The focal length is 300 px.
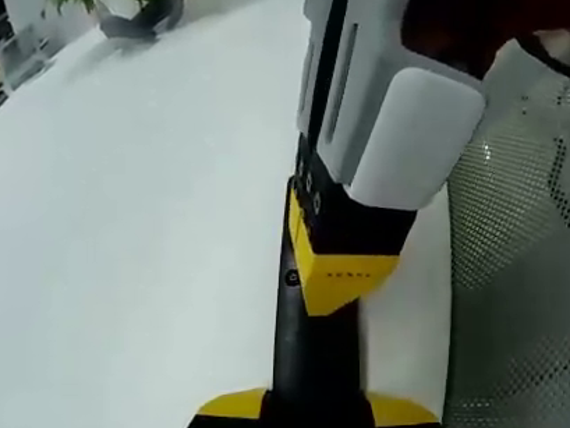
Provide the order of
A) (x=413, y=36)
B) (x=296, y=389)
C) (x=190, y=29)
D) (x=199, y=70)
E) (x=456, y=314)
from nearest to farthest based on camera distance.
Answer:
(x=413, y=36) → (x=296, y=389) → (x=456, y=314) → (x=199, y=70) → (x=190, y=29)

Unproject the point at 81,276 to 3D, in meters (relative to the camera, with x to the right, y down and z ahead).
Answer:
(-0.143, 0.038, 0.166)

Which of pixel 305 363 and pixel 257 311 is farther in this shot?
pixel 257 311

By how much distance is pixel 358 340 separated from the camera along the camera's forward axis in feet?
0.403

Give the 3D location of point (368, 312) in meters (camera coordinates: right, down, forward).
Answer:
(0.041, 0.049, 0.137)

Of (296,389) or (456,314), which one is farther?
(456,314)

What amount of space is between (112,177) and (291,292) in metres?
0.184

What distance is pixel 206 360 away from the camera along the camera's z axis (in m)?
0.131

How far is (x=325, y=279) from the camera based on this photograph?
8.7 centimetres

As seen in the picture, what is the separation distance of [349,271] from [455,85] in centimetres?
5.9

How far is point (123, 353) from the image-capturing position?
0.135 metres

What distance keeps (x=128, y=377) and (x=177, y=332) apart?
0.134 ft

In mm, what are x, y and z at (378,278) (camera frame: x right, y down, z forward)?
(28, 19, 85)

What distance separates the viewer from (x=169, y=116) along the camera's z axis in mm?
256

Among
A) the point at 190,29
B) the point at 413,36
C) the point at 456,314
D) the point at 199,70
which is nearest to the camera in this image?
the point at 413,36

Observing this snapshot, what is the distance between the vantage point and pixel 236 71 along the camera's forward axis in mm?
294

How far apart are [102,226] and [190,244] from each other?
0.266 feet

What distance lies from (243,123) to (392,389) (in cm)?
21.4

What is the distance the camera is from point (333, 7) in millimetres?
67

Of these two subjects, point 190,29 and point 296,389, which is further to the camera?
point 190,29

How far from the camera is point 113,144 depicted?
0.806 ft

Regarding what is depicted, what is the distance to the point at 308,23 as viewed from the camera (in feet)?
1.258
